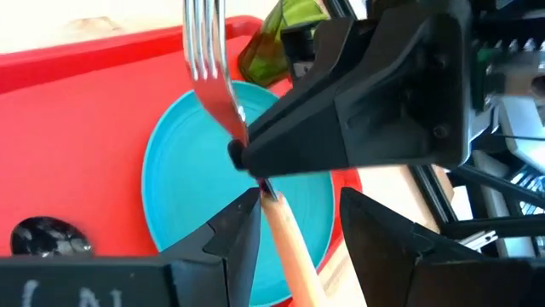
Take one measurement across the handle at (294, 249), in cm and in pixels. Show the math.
Actual size ≈ 1.1 cm
Edges: (279, 255), (305, 246)
Size in the image = √((305 - 279)² + (255 - 246)²) = 28 px
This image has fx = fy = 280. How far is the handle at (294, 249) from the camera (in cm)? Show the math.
Distance from the camera = focal length · actual size / size in the image = 280 · 1.1 / 28 = 11.0 cm
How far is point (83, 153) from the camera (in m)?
0.240
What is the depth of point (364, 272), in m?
0.083
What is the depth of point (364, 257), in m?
0.083
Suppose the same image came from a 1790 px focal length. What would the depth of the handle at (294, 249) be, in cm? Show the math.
Distance from the camera = focal length · actual size / size in the image = 1790 · 1.1 / 28 = 70.3 cm
